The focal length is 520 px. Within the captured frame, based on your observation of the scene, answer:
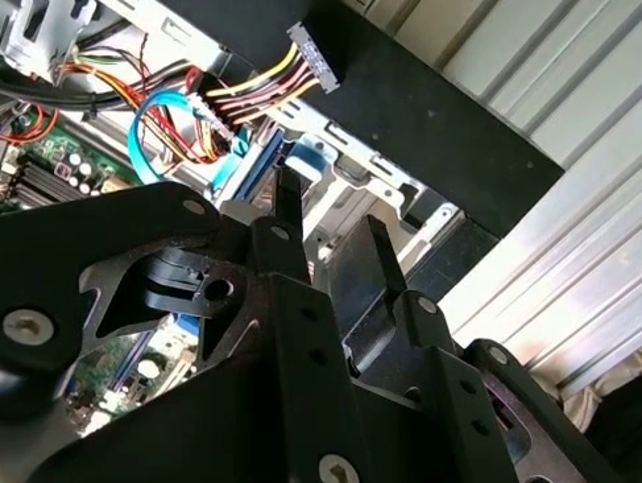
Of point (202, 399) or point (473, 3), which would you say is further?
point (473, 3)

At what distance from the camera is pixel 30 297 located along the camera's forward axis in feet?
0.23

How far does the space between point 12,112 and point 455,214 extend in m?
0.31

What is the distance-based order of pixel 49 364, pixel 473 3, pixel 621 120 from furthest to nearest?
pixel 621 120, pixel 473 3, pixel 49 364

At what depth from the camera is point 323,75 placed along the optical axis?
178 millimetres

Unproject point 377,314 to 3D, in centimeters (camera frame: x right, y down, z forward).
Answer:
(1.4, 1.8, 12.8)

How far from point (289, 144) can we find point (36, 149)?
249 millimetres

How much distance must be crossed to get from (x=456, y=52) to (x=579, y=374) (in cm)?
31.0

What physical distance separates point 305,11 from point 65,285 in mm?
141

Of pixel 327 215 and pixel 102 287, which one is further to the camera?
pixel 327 215

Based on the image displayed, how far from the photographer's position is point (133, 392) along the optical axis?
48.5cm

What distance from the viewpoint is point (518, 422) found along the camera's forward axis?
110mm

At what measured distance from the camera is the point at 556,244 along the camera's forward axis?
0.42 m

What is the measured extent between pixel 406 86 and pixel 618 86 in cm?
24.6

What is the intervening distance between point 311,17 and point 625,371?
719mm

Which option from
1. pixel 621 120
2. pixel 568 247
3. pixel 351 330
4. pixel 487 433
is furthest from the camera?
pixel 568 247

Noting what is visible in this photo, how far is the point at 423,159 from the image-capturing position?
0.21 m

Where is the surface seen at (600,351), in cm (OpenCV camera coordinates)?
(24.6, 9.7, 46.5)

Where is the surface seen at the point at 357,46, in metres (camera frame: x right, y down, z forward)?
(0.013, -0.068, 0.187)

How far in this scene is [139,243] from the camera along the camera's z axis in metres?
0.09

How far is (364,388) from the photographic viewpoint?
8.9 centimetres

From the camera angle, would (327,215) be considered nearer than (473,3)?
No

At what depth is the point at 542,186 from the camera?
8.26 inches
